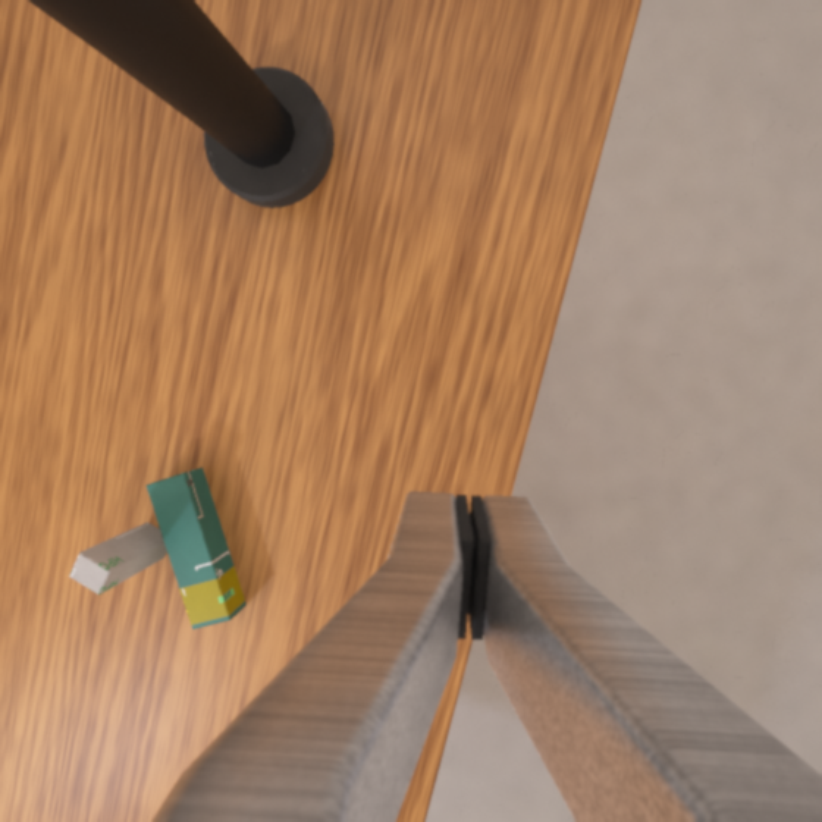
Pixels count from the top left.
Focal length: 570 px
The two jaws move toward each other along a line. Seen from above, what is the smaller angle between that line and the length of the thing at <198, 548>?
70 degrees
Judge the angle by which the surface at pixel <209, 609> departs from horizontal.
0 degrees
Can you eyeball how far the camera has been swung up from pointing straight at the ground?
10 degrees
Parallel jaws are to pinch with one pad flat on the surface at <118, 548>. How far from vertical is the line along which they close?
90 degrees
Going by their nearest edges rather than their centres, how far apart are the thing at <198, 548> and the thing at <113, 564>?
0.010 meters
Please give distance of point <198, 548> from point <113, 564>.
0.056 meters
